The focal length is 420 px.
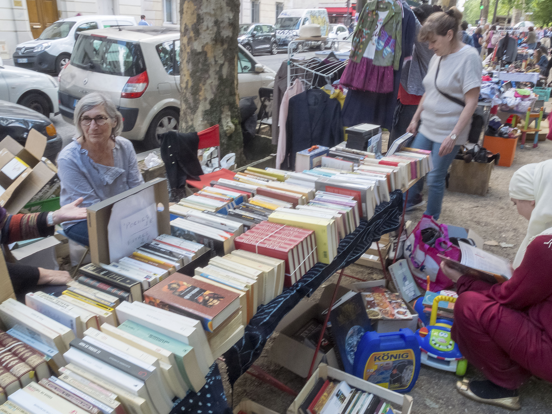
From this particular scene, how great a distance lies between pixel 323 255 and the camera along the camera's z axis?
6.59ft

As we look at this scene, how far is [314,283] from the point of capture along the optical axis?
6.31 ft

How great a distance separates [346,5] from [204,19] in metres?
40.7

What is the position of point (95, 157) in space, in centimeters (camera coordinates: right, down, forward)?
(-118, -33, 278)

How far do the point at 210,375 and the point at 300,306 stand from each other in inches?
53.8

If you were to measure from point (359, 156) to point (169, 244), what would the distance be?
68.5 inches

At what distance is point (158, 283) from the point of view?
1544 millimetres

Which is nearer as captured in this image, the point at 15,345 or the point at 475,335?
the point at 15,345

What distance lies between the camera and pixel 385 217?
270 centimetres

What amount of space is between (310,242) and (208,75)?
3.51m

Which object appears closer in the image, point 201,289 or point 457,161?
point 201,289

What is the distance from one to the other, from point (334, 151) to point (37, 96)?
6.69 m

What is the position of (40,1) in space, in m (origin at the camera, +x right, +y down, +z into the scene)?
(-9.71, -8.45, 17.45)

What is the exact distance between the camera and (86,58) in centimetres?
631

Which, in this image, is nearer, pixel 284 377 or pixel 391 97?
pixel 284 377

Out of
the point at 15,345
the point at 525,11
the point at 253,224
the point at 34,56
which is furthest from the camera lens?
the point at 525,11

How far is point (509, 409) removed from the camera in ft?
7.59

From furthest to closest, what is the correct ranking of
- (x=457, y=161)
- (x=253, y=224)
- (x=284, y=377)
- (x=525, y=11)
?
(x=525, y=11) > (x=457, y=161) > (x=284, y=377) > (x=253, y=224)

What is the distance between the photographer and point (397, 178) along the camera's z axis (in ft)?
9.34

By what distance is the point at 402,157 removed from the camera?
318 cm

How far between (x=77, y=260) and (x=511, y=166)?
19.6 feet

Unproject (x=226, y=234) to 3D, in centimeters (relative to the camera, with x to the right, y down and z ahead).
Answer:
(-22, 12, 188)

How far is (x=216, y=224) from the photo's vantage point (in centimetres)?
199
